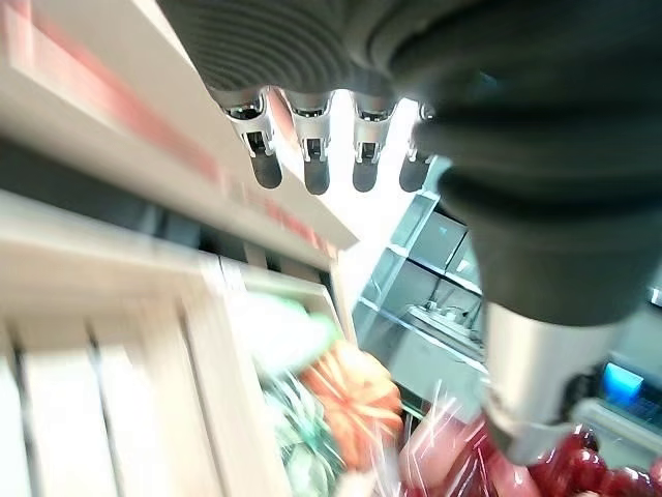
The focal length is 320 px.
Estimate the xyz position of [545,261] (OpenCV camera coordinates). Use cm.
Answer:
(4.0, -0.2, 6.3)

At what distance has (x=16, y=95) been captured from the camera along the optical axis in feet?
0.66

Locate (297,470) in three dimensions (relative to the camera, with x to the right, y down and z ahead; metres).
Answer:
(-0.050, 0.252, 0.410)

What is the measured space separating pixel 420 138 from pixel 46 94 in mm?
264

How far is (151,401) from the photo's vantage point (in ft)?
1.30

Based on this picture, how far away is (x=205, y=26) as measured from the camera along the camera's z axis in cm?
6.5

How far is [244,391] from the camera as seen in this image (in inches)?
15.13

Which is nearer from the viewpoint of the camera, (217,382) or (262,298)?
(217,382)

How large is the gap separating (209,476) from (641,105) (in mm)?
462

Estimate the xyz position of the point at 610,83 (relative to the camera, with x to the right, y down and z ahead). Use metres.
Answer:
(0.037, -0.025, 0.044)

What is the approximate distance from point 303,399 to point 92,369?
0.27 meters

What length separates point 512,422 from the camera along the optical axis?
0.10m

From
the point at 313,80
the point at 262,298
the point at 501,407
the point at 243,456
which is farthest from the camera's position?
the point at 262,298

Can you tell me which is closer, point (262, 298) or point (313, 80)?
point (313, 80)

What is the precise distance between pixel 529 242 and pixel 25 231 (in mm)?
311

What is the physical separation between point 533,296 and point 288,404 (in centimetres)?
43.9

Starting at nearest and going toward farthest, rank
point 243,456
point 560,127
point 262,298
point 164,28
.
point 560,127 → point 164,28 → point 243,456 → point 262,298

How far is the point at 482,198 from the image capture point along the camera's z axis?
0.209 ft

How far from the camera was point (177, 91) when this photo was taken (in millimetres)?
254

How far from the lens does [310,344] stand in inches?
22.37

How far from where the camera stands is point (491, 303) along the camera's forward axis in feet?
0.27

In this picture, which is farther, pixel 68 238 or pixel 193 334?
pixel 193 334
